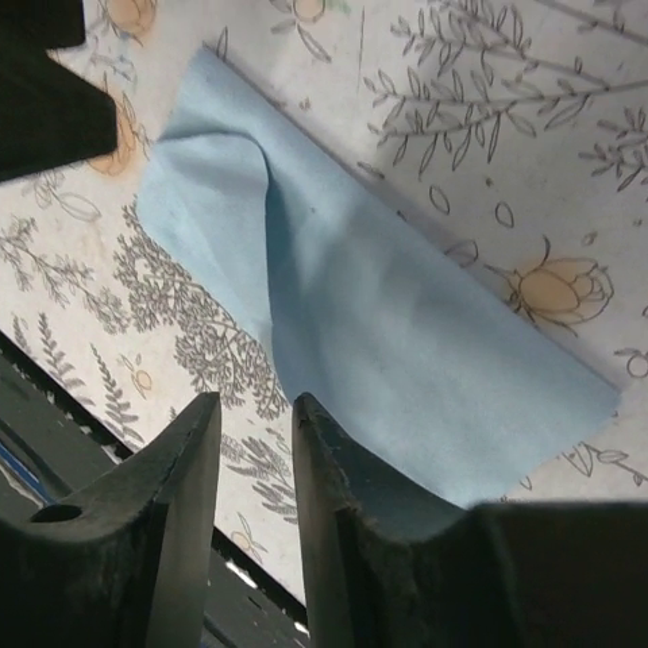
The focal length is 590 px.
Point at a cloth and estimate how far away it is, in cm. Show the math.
Position in the image: (381, 284)
Edge pixels: (154, 145), (537, 465)
Size in pixels = sqrt((537 - 154)^2 + (465 - 145)^2) = 499 px
Physical size: about 14.3 cm
Depth = focal length * physical size / size in pixels = 590 * 14.3 / 499 = 16.9 cm
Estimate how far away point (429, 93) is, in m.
0.134
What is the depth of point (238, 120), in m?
0.162
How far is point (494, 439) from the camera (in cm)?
15.6
